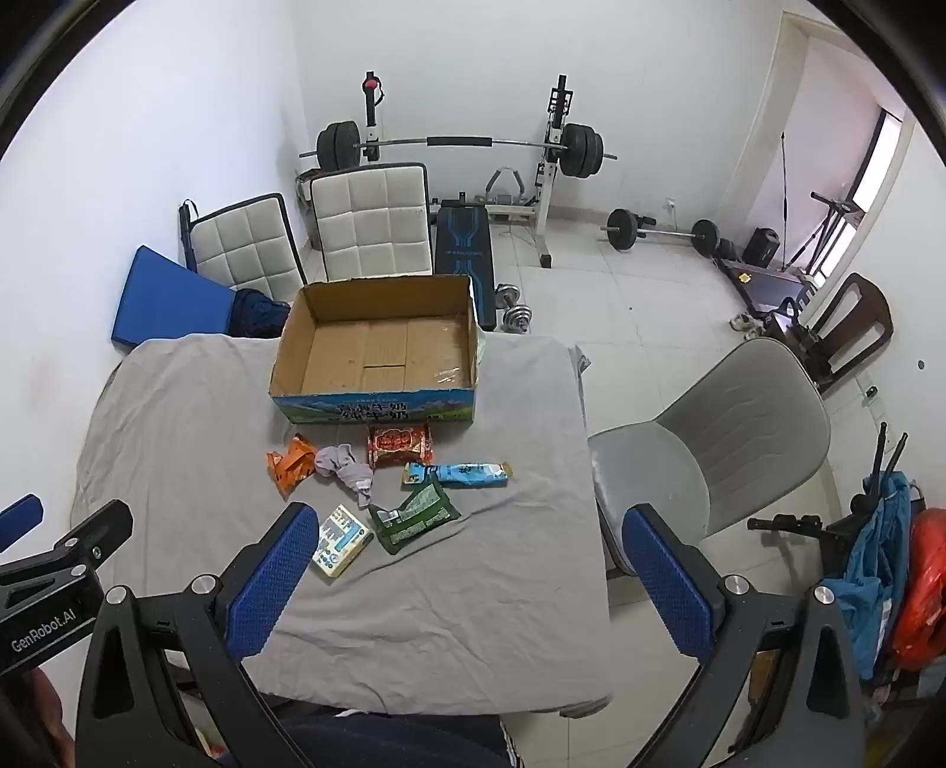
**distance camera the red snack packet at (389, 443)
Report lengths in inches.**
21.9 in

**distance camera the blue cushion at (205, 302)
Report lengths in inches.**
35.3 in

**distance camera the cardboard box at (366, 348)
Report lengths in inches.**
26.5 in

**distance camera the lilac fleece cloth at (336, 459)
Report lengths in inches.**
20.5 in

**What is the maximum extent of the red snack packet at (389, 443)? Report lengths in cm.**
10.2 cm

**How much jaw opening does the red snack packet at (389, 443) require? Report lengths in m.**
0.058 m

